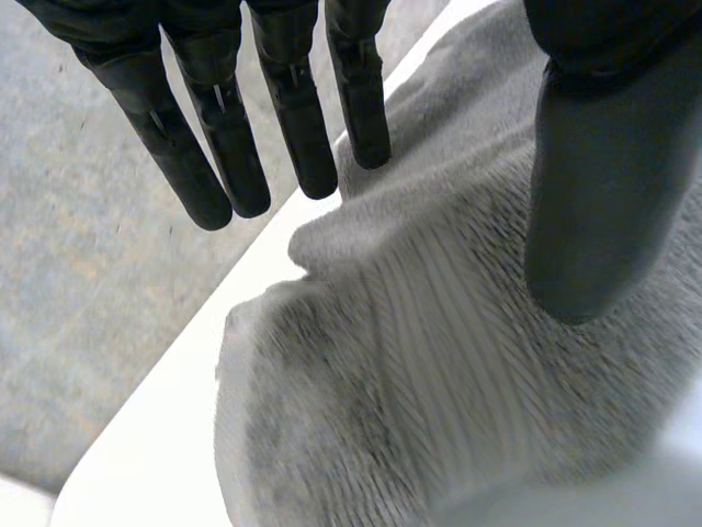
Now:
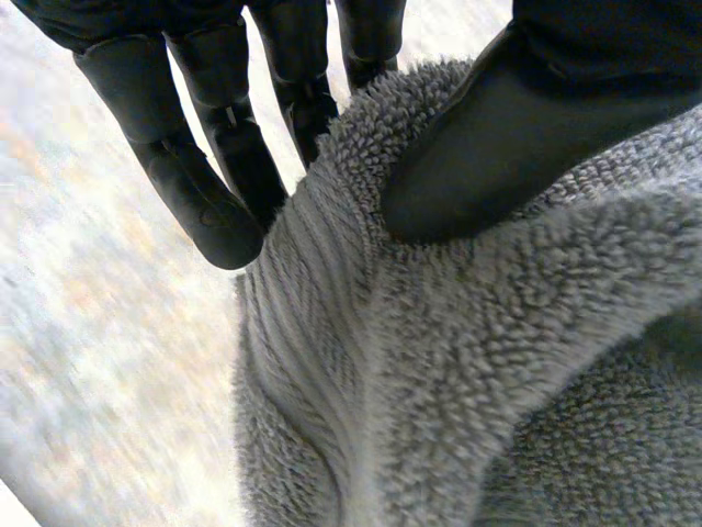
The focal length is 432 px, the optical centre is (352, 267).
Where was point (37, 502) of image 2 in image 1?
out of view
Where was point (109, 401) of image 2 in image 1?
out of view
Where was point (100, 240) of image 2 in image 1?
out of view
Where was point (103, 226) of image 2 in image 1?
out of view
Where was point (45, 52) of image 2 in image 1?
out of view
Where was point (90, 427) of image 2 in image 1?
out of view
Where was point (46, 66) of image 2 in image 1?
out of view
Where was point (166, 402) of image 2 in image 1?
out of view
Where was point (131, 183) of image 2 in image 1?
out of view
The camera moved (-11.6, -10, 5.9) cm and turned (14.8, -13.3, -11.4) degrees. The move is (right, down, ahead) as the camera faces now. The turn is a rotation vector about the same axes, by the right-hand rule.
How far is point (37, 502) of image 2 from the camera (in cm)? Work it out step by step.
In image 1: out of view, so can't triangulate
Depth ≈ 47.8 cm
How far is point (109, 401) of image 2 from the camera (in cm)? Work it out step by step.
In image 1: out of view, so can't triangulate
Depth ≈ 50.2 cm
